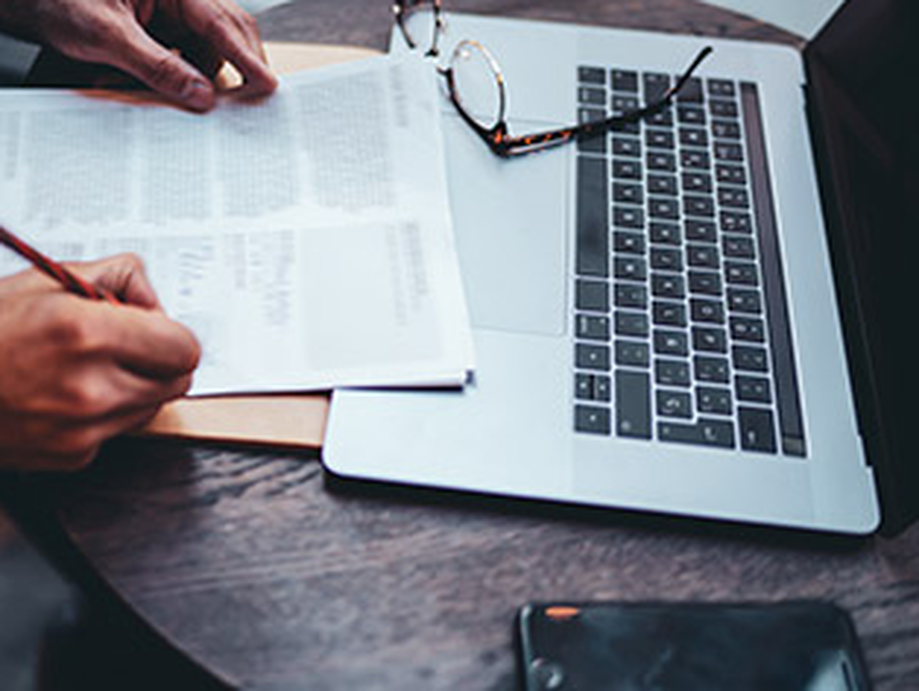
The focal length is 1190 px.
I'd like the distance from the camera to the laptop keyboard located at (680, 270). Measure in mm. Maybe 597 millimeters.
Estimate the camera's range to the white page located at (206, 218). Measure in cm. About 59.2 centimeters from the camera.
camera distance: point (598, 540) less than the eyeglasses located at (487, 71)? yes
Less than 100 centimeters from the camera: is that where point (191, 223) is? yes
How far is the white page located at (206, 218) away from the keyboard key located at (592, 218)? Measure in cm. The distance is about 19.8 centimeters.
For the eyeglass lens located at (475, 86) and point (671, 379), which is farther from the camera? Farther: the eyeglass lens located at (475, 86)
